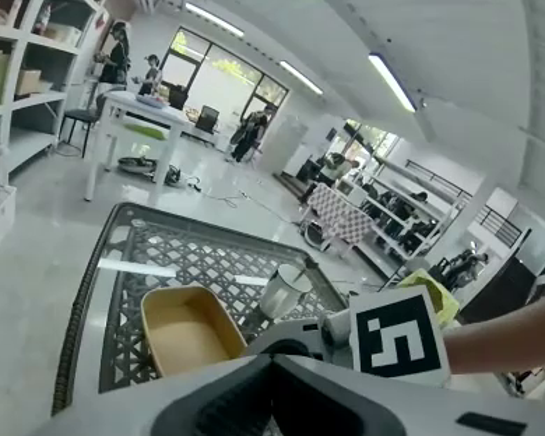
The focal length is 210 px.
How far into the scene is the container @ (189, 329), counting from the camera? Use a full sentence.

The container @ (189, 329) has a depth from the camera of 0.259 m.

From the camera's point of view, is pixel (136, 106) more than 2.6 m away? Return a boolean.

False

Quick one: how much further out is pixel (453, 201) than pixel (88, 289)? Use a full sentence.

The depth gap between pixel (88, 289) and the farther pixel (453, 201) is 2.683 m.

How far does the camera sit from pixel (338, 319)? Use a full sentence.

The z-distance from the camera to pixel (338, 319) is 0.155 m.

Looking at this photo, what's the depth of pixel (157, 347)? Use a full sentence.

From the lens, pixel (157, 347) is about 0.216 m away.

Which would the camera see as farther away: pixel (320, 296) or pixel (274, 284)? Use a full sentence.

Of pixel (320, 296) and pixel (274, 284), the one sitting further away is pixel (320, 296).

how far pixel (88, 289) from the container @ (189, 329)
Use a full sentence.

Pixel (88, 289) and the container @ (189, 329) are 0.159 m apart.

How long would a straight line from pixel (338, 319) to pixel (136, 106) be? Use a full sentence.

Pixel (136, 106) lies at a distance from pixel (338, 319) of about 1.556 m.

